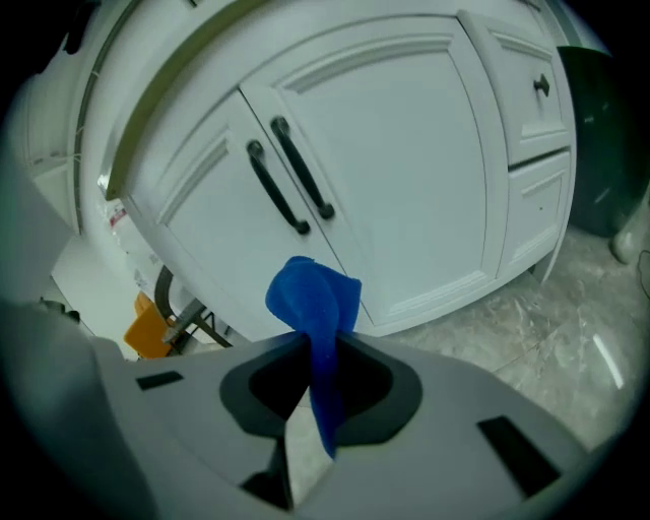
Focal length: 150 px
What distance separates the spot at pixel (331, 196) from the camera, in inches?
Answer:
6.8 inches.
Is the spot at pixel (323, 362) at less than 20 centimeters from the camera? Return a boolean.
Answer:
True
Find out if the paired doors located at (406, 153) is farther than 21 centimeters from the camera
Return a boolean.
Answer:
False
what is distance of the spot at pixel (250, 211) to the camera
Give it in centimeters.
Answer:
18.7 centimeters.
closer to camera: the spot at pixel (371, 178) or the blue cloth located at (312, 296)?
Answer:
The blue cloth located at (312, 296).
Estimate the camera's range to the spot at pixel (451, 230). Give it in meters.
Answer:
0.188 meters.
